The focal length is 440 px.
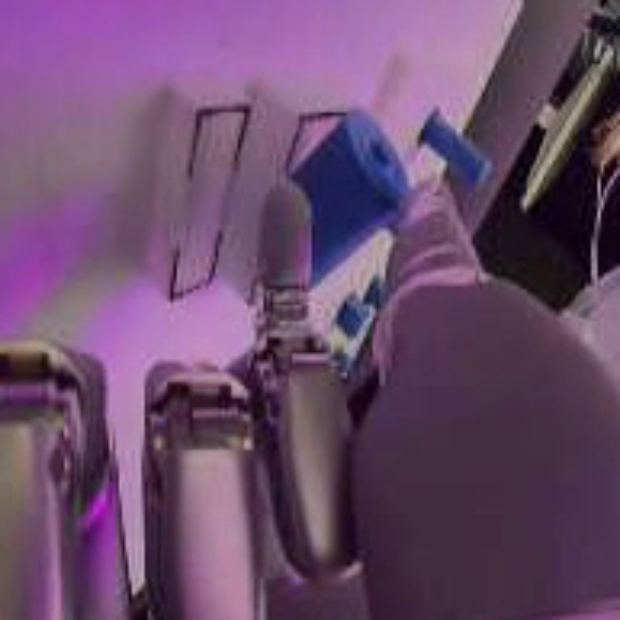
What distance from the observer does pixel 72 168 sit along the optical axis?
9.4cm

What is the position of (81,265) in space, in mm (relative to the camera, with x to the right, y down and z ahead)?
(-64, -10, 113)

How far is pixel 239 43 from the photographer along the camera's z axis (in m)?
0.111

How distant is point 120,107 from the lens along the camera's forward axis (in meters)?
0.096

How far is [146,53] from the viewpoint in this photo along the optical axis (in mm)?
93

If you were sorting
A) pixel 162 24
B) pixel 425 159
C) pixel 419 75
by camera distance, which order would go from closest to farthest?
pixel 162 24
pixel 419 75
pixel 425 159

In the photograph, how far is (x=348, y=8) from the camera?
135mm

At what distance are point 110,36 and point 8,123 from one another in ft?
0.086

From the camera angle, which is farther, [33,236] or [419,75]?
[419,75]

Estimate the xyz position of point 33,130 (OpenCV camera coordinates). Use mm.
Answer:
(-60, -31, 81)

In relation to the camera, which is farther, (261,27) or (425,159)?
(425,159)

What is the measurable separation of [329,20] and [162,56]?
0.202 ft

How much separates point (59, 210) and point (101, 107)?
0.075 ft

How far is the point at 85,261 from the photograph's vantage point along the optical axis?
11.4 centimetres

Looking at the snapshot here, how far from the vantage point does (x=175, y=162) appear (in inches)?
4.68

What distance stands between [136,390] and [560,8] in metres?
0.451

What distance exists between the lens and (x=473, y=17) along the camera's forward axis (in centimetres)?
21.0

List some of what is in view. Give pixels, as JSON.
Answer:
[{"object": "smaller blue block", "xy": [348, 181]}]
